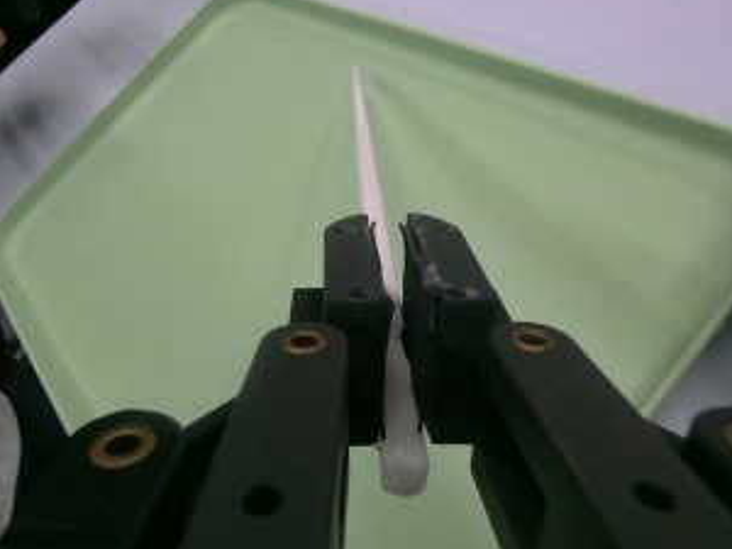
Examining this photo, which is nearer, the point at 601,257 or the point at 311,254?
the point at 601,257

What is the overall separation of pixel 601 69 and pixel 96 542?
25.9 centimetres

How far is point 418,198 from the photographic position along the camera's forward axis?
0.789 feet

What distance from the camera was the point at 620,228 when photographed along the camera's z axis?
0.198 meters

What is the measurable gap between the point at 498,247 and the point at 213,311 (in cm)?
13.8

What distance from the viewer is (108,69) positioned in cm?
42.7

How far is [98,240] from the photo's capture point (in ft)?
1.058

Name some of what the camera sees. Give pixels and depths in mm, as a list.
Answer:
- chopstick [367,159]: 259 mm
- tray [147,218]: 314 mm

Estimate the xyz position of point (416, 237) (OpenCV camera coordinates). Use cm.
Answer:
(1.0, -0.7, 10.3)

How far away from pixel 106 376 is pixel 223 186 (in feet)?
0.390

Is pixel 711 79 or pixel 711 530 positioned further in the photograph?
pixel 711 79

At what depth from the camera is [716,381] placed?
16.6 cm

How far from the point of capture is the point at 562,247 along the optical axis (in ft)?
0.666

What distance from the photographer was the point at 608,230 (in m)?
0.199

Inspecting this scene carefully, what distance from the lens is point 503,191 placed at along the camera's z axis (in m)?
0.225

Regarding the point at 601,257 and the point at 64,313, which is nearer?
the point at 601,257

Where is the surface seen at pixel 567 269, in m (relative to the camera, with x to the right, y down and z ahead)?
(0.075, -0.002, 0.198)

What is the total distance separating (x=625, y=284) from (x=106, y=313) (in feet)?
0.840
